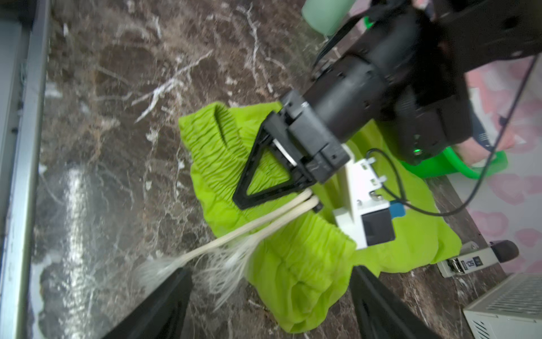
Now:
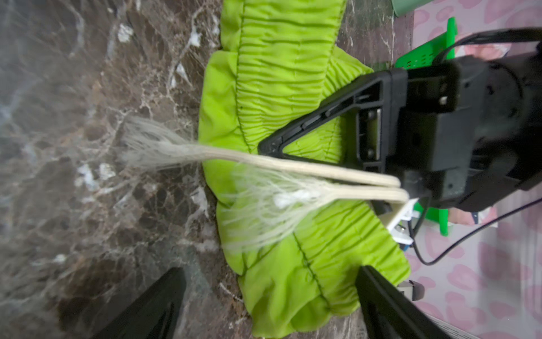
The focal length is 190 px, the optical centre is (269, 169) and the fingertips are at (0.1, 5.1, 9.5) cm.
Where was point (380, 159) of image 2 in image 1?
[297, 164]
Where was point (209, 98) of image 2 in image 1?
[197, 190]
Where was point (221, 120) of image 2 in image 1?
[206, 198]
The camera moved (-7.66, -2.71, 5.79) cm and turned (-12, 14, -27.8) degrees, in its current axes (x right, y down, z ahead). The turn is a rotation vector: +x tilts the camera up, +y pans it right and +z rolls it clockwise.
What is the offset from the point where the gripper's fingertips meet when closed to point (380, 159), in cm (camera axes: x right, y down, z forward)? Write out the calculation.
Match in image 1: (297, 164)
Lens distortion: small
With the camera's turn undone = (297, 164) rotated by (12, -14, 27.8) degrees = (261, 128)
Shift in x = 261 - 380 = -119 px
Pixels from centre = 261 - 269 = -8 px
Depth = (focal length × move right - pixels from centre × move ahead) / shift = (190 × (-7.66) - (-8) × 5.79) / (-119) = (-1455.4 - (-46.32)) / (-119) = -1409.08 / (-119) = 11.8 cm
Right of the camera = (x - centre x) × depth / focal length = (380 - 269) × 11.8 / 190 = 6.9 cm
Down from the camera = (y - centre y) × depth / focal length = (159 - 169) × 11.8 / 190 = -0.6 cm
From the fingertips = (right, down, depth) - fingertips = (6.9, -0.6, 11.8) - (0.1, 5.1, 9.5) = (6.8, -5.7, 2.3) cm
Would closing now pinch that exact spot? no
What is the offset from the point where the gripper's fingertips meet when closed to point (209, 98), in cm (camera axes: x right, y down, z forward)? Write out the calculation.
Match in image 1: (197, 190)
Lens distortion: small
With the camera's turn undone = (197, 190) rotated by (12, -14, 27.8) degrees = (145, 97)
Shift in x = 145 - 209 = -64 px
Pixels from centre = 145 - 269 = -124 px
Depth = (focal length × move right - pixels from centre × move ahead) / shift = (190 × (-7.66) - (-124) × 5.79) / (-64) = (-1455.4 - (-717.96)) / (-64) = -737.44 / (-64) = 11.5 cm
Right of the camera ≈ -3.7 cm
Down from the camera ≈ -4.1 cm
From the fingertips = (right, down, depth) - fingertips = (-3.7, -4.1, 11.5) - (0.1, 5.1, 9.5) = (-3.8, -9.2, 2.0) cm
Would closing now pinch that exact spot? no
